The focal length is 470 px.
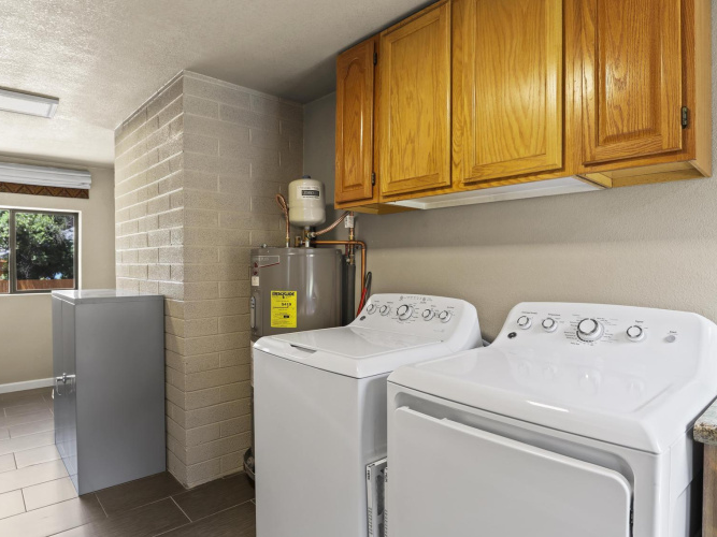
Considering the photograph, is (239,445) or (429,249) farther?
(239,445)

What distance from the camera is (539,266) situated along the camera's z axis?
1.84 metres

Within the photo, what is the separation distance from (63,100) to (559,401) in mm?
3286

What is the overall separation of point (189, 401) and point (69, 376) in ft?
2.36

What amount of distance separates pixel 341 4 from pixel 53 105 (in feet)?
7.21

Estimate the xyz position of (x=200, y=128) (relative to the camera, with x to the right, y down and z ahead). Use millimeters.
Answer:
(-874, -777, 2605)

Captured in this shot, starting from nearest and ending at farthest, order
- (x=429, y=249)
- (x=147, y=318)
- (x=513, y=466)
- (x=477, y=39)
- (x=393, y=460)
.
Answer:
1. (x=513, y=466)
2. (x=393, y=460)
3. (x=477, y=39)
4. (x=429, y=249)
5. (x=147, y=318)

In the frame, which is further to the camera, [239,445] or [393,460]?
[239,445]

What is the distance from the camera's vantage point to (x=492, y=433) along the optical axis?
1.13m

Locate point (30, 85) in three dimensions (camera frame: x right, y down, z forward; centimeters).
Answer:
(-190, -106, 272)

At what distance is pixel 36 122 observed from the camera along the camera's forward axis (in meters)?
3.45

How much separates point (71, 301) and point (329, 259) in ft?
4.76

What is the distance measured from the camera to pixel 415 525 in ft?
4.14

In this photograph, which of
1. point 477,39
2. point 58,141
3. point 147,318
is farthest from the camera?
point 58,141

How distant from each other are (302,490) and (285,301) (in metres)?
1.03

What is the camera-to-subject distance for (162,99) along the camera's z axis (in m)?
2.80

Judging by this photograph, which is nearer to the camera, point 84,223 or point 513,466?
point 513,466

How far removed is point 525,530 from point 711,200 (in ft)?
3.69

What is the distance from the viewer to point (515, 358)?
4.88 ft

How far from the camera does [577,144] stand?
4.66 feet

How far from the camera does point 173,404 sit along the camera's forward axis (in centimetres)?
273

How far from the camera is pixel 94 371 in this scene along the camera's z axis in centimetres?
258

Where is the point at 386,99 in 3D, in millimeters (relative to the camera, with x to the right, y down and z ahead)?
(120, -722, 2006)
